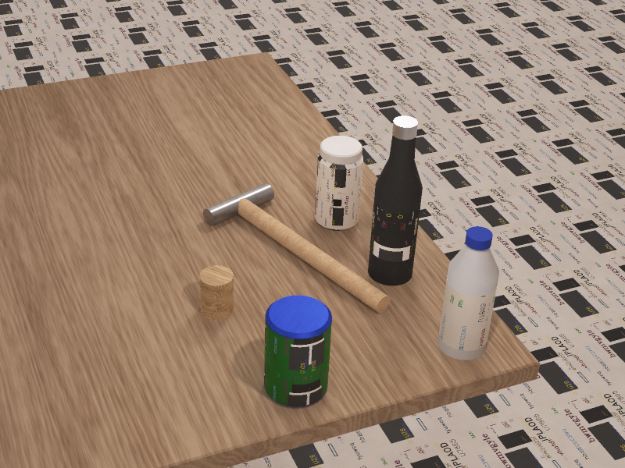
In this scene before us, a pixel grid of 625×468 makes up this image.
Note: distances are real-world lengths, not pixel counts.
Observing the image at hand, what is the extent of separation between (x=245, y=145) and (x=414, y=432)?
0.867 m

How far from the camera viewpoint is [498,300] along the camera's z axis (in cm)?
259.2

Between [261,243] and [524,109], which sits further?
[524,109]

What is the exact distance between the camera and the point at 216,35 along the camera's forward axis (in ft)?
12.645

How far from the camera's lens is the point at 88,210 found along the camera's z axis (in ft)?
4.823

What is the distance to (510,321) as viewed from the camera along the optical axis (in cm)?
252.4

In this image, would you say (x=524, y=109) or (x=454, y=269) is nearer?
(x=454, y=269)

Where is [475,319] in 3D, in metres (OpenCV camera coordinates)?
(0.192, 0.101, 1.201)

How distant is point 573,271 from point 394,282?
147.9 cm

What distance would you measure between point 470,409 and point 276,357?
123.4 centimetres

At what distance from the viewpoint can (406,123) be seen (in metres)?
1.241

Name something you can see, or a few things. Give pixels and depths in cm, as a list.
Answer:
- hammer [294, 242]: 138.7 cm
- can [297, 350]: 110.7 cm

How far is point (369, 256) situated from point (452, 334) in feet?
0.613

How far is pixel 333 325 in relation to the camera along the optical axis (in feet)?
4.202

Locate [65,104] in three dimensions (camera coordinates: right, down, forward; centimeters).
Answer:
(-42.0, -22.0, 173.0)

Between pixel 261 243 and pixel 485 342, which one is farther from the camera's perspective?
pixel 261 243

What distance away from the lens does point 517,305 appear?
257.9 centimetres

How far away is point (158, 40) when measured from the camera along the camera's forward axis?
3.794 metres
